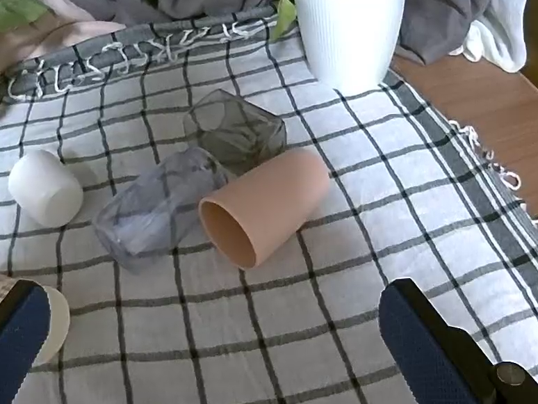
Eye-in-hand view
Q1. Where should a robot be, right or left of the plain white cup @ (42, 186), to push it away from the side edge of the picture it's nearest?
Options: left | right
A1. left

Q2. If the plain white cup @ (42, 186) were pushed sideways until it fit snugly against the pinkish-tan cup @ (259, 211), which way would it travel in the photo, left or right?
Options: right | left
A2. right

